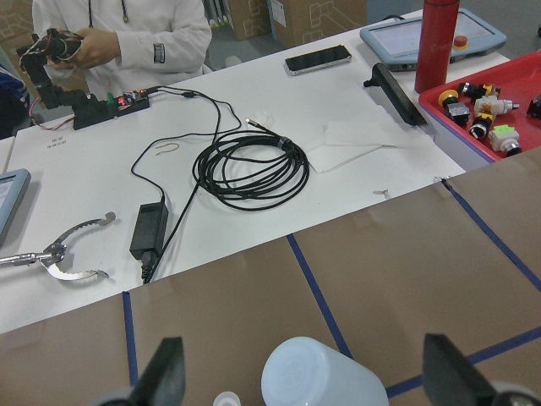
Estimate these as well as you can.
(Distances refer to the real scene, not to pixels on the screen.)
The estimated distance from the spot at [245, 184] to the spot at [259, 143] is 5 inches.
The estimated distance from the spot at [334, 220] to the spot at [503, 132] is 15 inches.
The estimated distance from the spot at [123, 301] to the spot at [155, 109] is 24 inches.
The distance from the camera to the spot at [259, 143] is 33 inches.
